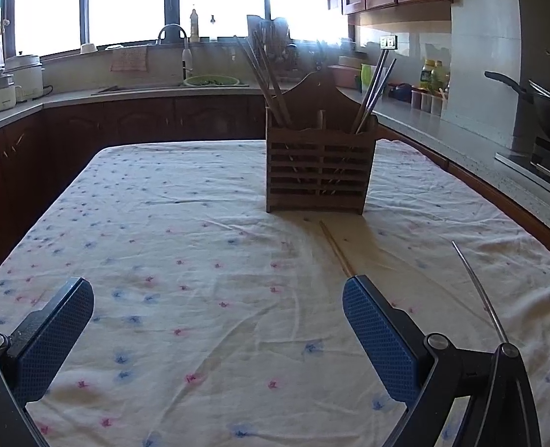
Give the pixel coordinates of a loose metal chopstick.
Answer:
(478, 287)

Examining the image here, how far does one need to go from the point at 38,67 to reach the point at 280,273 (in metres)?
1.974

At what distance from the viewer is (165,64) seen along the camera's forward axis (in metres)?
1.620

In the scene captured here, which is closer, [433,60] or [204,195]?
[204,195]

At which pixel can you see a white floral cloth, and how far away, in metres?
(181, 262), 0.303 metres

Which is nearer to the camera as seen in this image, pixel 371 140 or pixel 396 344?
pixel 396 344

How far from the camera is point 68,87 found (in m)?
1.533

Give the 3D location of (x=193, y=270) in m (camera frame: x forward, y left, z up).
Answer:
(0.295, 0.080, -0.048)

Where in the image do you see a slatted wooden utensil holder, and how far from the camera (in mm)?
(316, 176), 397 mm

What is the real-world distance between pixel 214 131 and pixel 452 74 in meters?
1.115

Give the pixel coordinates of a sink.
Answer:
(181, 83)

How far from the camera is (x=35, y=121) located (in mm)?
1072

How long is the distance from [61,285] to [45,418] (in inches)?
5.82

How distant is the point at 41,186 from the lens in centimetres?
117.9

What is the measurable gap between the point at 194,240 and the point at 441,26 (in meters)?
1.535

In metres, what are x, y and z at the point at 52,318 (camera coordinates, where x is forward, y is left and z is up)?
(0.069, 0.063, -0.031)

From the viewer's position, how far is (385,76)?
0.356m

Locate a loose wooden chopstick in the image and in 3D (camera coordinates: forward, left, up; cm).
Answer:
(336, 250), at (34.4, -7.1, -3.1)

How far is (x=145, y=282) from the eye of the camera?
0.882 feet

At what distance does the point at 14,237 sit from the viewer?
0.956m

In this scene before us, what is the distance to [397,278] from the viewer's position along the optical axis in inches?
12.09

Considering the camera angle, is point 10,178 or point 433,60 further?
point 433,60
